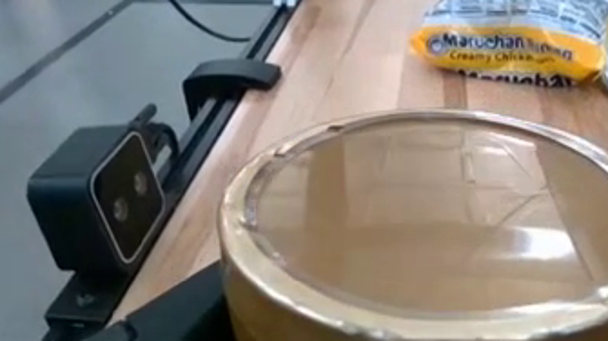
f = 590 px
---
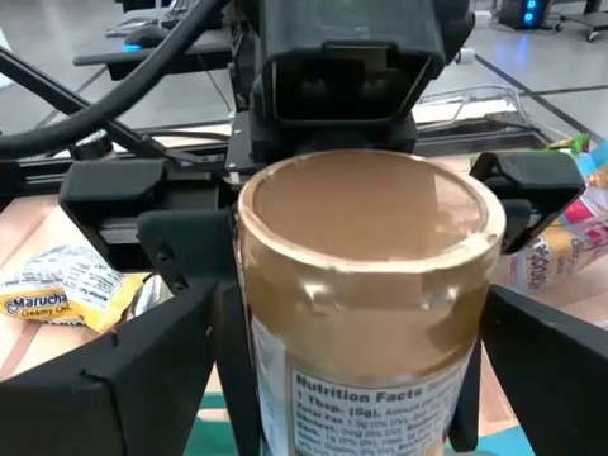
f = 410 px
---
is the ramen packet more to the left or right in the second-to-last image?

Right.

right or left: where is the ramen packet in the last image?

Left.

